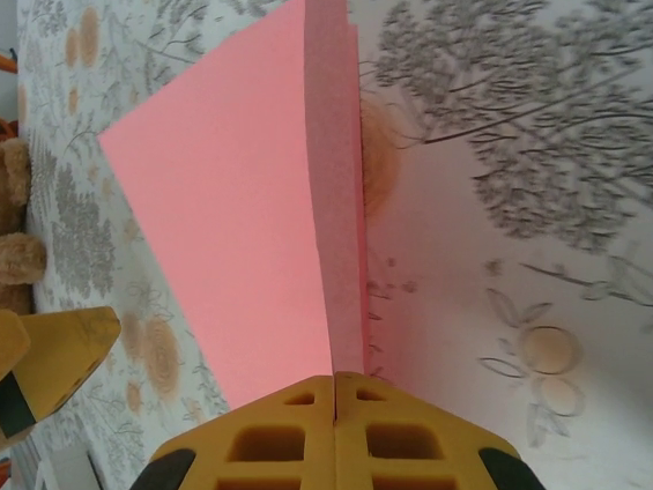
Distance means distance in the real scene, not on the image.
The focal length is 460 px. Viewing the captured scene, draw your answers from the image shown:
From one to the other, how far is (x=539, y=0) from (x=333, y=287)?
7.7 centimetres

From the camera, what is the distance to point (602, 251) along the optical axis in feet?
0.303

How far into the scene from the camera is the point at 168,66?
22.5 cm

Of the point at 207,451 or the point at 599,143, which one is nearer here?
the point at 207,451

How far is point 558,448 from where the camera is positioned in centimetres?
10.2

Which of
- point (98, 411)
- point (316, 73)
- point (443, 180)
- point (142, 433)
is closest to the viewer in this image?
point (316, 73)

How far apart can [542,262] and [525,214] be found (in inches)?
0.46

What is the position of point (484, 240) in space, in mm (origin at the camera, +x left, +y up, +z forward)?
(-39, 1, 111)

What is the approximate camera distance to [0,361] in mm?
146

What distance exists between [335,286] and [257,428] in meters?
0.032

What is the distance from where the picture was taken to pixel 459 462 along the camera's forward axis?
6.1 centimetres

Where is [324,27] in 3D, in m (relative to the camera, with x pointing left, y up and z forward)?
(0.000, 0.042, 0.086)

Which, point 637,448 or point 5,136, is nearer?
point 637,448

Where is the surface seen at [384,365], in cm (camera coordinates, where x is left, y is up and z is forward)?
(-1.7, -3.6, 13.8)

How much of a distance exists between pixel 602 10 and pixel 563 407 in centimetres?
8.4

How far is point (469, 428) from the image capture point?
70mm

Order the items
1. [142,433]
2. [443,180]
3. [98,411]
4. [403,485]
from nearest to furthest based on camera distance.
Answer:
1. [403,485]
2. [443,180]
3. [142,433]
4. [98,411]

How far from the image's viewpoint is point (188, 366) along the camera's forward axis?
0.230m

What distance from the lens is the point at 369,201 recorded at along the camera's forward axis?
0.449 ft

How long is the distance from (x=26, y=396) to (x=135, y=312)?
2.67 inches

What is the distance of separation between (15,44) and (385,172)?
57.9cm

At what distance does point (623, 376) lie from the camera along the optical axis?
0.300 ft

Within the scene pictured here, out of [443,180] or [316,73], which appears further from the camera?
[443,180]
